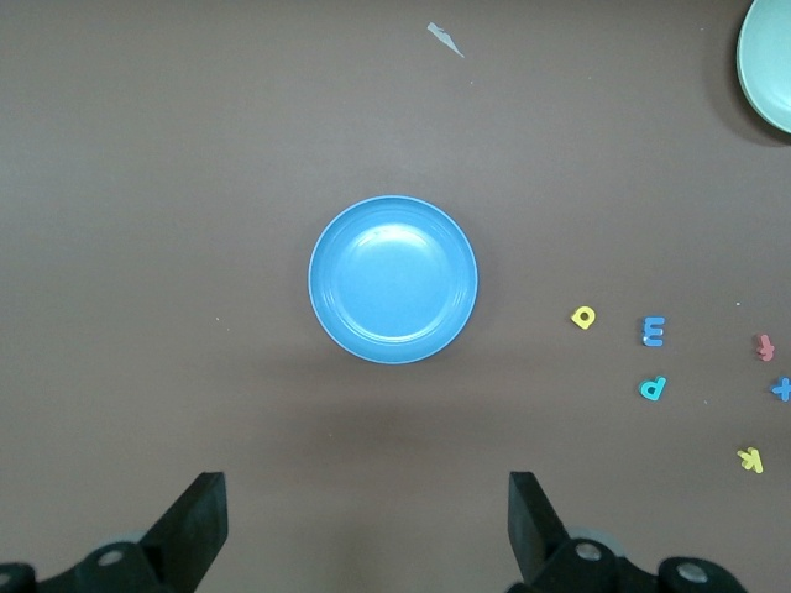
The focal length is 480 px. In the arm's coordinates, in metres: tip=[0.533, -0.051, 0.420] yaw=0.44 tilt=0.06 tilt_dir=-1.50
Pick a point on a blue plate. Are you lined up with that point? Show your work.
Blue plate: at (393, 272)
Where the gripper would land: (399, 302)
Gap right in the image ≈ -0.006 m
Gap up in the image ≈ 0.036 m
Image right, in the arm's axes = (cos(yaw), sin(yaw)) = (cos(0.44), sin(0.44)) = (0.905, 0.426)
Image up, in the arm's axes = (-sin(yaw), cos(yaw)) = (-0.426, 0.905)
Move = gap right · image right + gap up · image up = -0.006 · (0.905, 0.426) + 0.036 · (-0.426, 0.905) = (-0.021, 0.030) m
Target = tip + move = (0.533, -0.051) + (-0.021, 0.030) = (0.512, -0.021) m
Length of the move = √((-0.021)² + 0.030²) = 0.037 m
Lined up (within 0.02 m)? 0.037 ≥ 0.02, so no
